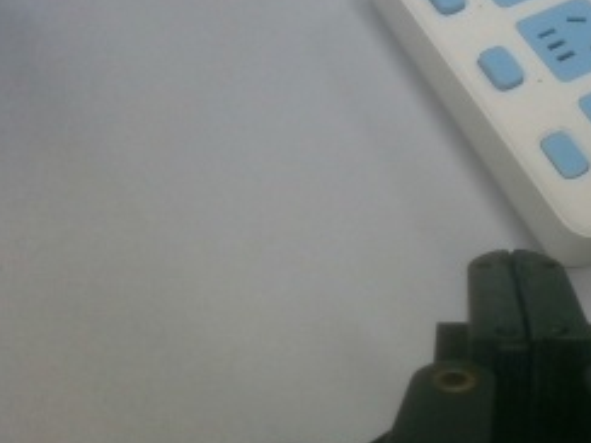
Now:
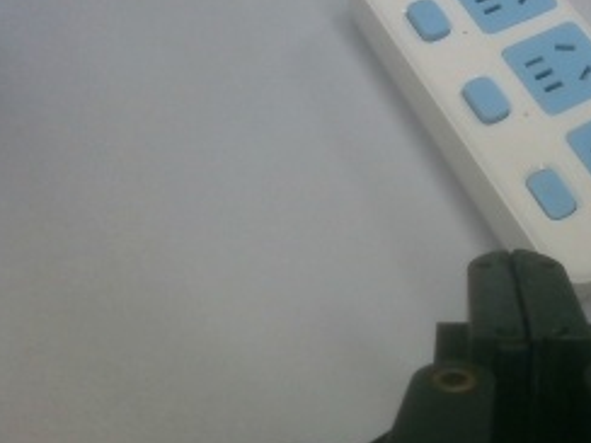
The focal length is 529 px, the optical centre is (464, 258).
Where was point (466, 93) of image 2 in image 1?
[481, 61]
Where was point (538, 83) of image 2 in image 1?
[551, 53]
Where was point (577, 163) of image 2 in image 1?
[589, 126]
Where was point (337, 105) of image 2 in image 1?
[356, 79]
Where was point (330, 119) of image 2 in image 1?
[349, 93]
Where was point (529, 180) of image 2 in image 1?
[543, 142]
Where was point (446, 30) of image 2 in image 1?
[462, 4]
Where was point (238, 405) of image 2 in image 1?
[262, 359]
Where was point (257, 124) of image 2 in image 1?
[280, 97]
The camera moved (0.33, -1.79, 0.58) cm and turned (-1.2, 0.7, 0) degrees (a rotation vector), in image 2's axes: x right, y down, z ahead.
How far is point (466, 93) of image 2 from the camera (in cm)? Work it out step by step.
In image 1: (481, 61)
Lens distortion: small
Without the rotation = (481, 61) rotated by (1.2, -0.7, 0) degrees = (475, 48)
Parallax in y = 48 - 93 = -45 px
Pixels from centre = 48 - 258 = -210 px
Depth = (focal length × move down - pixels from centre × move ahead) / parallax = (529 × (-1.79) - (-210) × 0.58) / (-45) = (-946.91 - (-121.8)) / (-45) = -825.11 / (-45) = 18.3 cm
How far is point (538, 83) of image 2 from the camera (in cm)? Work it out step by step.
In image 1: (551, 53)
Lens distortion: small
Without the rotation = (551, 53) rotated by (1.2, -0.7, 0) degrees = (545, 41)
Parallax in y = 41 - 83 = -42 px
Pixels from centre = 41 - 258 = -217 px
Depth = (focal length × move down - pixels from centre × move ahead) / parallax = (529 × (-1.79) - (-217) × 0.58) / (-42) = (-946.91 - (-125.86)) / (-42) = -821.05 / (-42) = 19.5 cm
